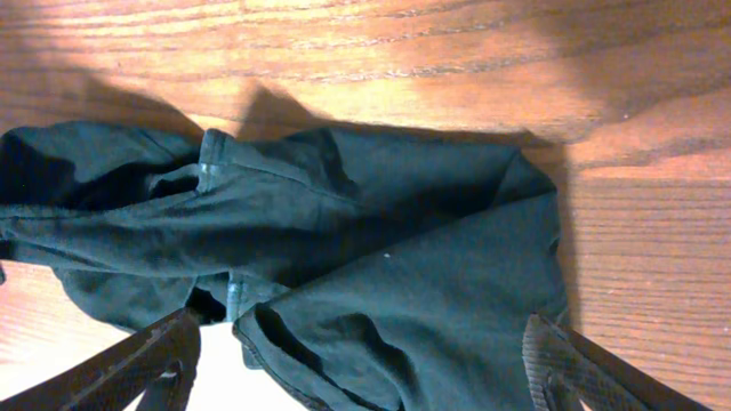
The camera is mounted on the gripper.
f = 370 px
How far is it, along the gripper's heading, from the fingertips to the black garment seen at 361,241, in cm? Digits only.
9
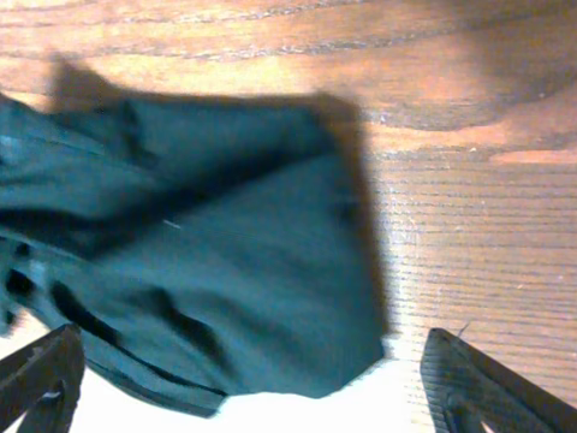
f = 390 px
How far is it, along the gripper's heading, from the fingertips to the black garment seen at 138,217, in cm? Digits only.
12
